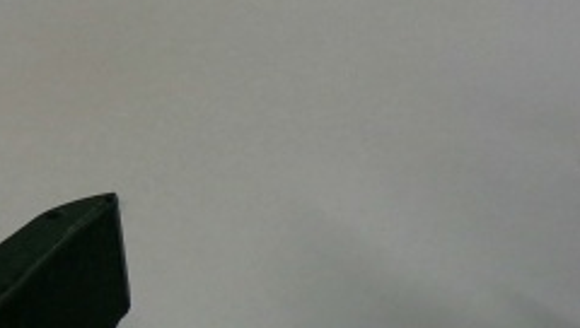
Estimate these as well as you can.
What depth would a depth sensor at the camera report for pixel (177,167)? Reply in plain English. Somewhere near 0.184 metres.
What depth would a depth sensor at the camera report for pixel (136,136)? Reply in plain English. Somewhere near 0.201 metres.
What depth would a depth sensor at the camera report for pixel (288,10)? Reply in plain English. Somewhere near 0.226 metres.
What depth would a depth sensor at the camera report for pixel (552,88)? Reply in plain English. Somewhere near 0.161 metres.
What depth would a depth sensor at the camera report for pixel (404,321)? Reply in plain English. Somewhere near 0.128 metres.
